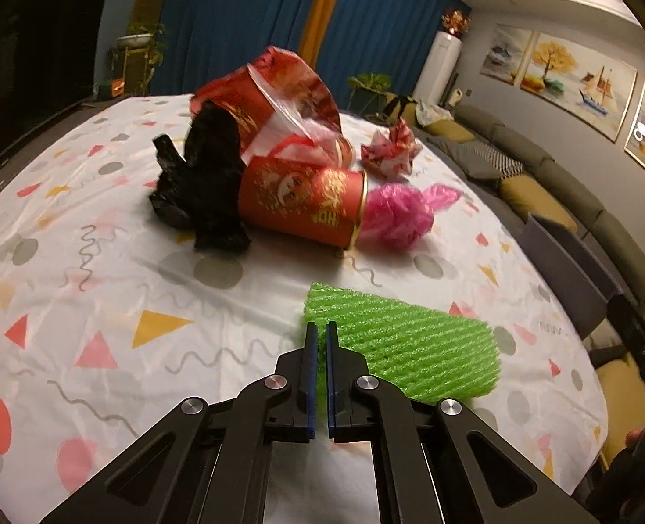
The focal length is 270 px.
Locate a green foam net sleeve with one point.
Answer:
(408, 346)

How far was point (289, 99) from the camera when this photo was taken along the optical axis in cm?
17.2

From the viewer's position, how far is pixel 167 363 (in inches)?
4.33

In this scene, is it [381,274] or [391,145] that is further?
[391,145]

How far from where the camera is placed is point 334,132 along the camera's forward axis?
0.599 ft

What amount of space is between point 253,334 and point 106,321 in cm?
8.8

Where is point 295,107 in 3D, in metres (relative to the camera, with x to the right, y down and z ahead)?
(-0.020, -0.116, 0.176)

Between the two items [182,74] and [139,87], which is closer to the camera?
[139,87]

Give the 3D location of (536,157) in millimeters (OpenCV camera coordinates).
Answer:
(1698, -831, 1482)

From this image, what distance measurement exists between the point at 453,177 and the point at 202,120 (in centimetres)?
49.7

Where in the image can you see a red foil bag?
[272,100]

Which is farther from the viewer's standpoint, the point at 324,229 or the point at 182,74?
the point at 182,74

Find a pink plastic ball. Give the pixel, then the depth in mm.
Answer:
(395,214), 201 mm

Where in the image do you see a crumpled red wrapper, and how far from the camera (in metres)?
(391, 152), 0.310 metres

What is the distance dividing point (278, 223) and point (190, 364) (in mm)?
106

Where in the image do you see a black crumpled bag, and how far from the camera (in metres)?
(202, 192), 0.165 metres

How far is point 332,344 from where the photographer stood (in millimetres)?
102

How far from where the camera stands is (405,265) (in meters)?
0.22

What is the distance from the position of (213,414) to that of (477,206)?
47.6cm

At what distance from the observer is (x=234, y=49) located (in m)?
2.14

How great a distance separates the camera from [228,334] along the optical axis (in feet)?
0.44

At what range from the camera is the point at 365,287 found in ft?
0.61

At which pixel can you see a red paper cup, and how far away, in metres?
(303, 201), 0.166 metres
